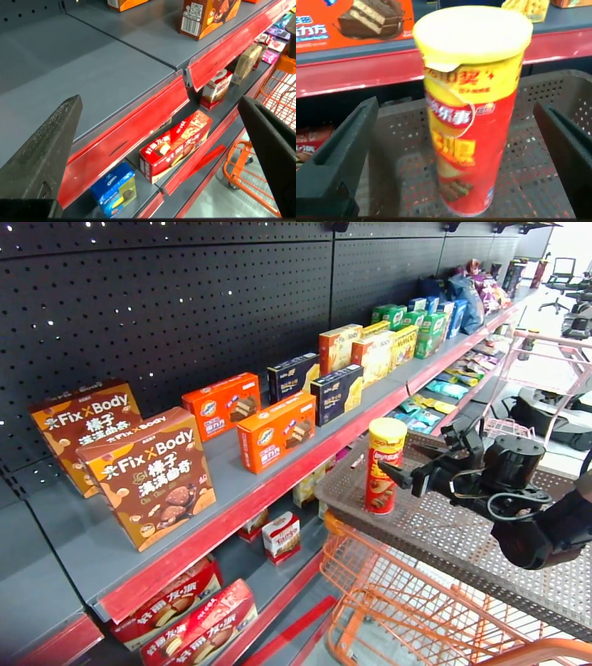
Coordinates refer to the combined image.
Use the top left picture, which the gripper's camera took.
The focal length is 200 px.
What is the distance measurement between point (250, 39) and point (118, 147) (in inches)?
13.10

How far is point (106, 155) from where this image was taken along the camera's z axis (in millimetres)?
209

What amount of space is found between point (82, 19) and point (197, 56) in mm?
220

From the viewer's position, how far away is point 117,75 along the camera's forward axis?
259 millimetres

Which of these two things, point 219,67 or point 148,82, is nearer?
point 148,82

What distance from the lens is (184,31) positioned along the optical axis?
0.330 metres

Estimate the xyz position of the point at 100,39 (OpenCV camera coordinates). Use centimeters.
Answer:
(-7.4, -11.1, 32.0)

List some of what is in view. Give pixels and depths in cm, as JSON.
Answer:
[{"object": "grey shelf", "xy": [101, 67], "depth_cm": 27.0}]

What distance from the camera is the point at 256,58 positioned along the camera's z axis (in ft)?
2.720

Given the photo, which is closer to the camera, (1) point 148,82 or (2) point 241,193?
(1) point 148,82

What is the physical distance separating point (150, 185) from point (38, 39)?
0.462 metres

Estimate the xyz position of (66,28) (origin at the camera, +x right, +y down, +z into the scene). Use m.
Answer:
(-0.138, -0.140, 0.345)

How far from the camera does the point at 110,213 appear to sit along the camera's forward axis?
0.499 meters

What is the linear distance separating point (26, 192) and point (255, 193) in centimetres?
116.4

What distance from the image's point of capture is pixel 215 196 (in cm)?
102.3

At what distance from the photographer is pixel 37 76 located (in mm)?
258

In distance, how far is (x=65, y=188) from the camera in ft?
0.601

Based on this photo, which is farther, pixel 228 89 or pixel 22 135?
pixel 228 89
